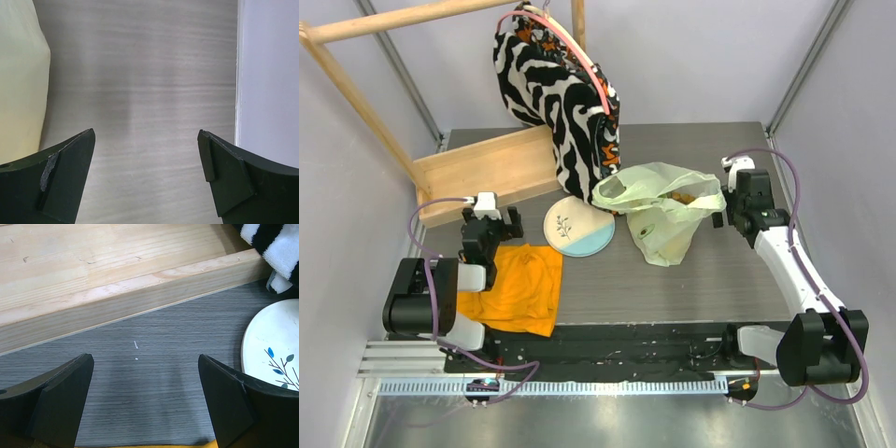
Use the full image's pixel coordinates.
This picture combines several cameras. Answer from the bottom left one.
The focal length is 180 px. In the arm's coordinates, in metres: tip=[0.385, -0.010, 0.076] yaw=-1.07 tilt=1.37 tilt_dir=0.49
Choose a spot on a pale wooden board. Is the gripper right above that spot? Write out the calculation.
Pale wooden board: at (117, 266)
Going straight down, the gripper lands at: (144, 378)
Error right in the image ≈ -0.041 m
Error up in the image ≈ 0.159 m
Image right, in the arm's axes = (cos(yaw), sin(yaw)) = (cos(-1.07), sin(-1.07)) = (0.480, -0.877)
Image up, in the arm's axes = (-sin(yaw), cos(yaw)) = (0.877, 0.480)
Move = error right · image right + error up · image up = -0.041 · (0.480, -0.877) + 0.159 · (0.877, 0.480) = (0.120, 0.112) m
Target = tip + move = (0.385, -0.010) + (0.120, 0.112) = (0.505, 0.102) m
Length of the move = √(0.120² + 0.112²) = 0.164 m
Lined up (within 0.02 m)? 0.164 ≥ 0.02, so no
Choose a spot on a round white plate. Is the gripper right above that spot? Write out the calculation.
Round white plate: at (266, 341)
Going straight down, the gripper lands at: (144, 378)
Error right in the image ≈ 0.147 m
Error up in the image ≈ 0.044 m
Image right, in the arm's axes = (cos(yaw), sin(yaw)) = (cos(-1.07), sin(-1.07)) = (0.480, -0.877)
Image up, in the arm's axes = (-sin(yaw), cos(yaw)) = (0.877, 0.480)
Move = error right · image right + error up · image up = 0.147 · (0.480, -0.877) + 0.044 · (0.877, 0.480) = (0.109, -0.108) m
Target = tip + move = (0.385, -0.010) + (0.109, -0.108) = (0.494, -0.118) m
Length of the move = √(0.109² + (-0.108)²) = 0.153 m
Lined up (within 0.02 m)? 0.153 ≥ 0.02, so no
